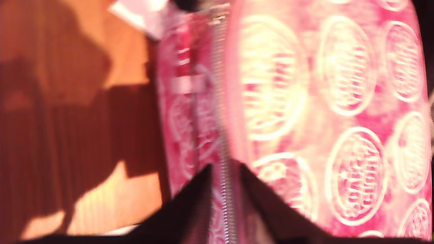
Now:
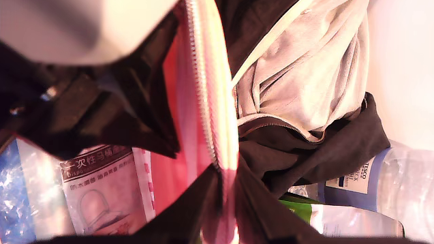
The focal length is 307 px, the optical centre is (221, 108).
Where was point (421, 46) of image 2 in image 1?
out of view
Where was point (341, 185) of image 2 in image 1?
out of view
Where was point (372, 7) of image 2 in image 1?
out of view
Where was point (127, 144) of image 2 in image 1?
moved
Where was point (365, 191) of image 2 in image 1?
out of view
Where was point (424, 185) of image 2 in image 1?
out of view
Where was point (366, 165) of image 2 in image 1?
out of view
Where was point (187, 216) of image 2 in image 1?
on the gripper
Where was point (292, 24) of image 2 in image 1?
out of view
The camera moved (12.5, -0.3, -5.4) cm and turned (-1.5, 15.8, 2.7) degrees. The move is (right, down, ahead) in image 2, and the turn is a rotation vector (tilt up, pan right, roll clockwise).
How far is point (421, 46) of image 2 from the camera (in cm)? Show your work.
In image 1: out of view, so can't triangulate
Depth by eye ≈ 52.8 cm
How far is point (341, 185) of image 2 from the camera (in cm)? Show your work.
In image 1: out of view, so can't triangulate
Depth by eye ≈ 51.8 cm
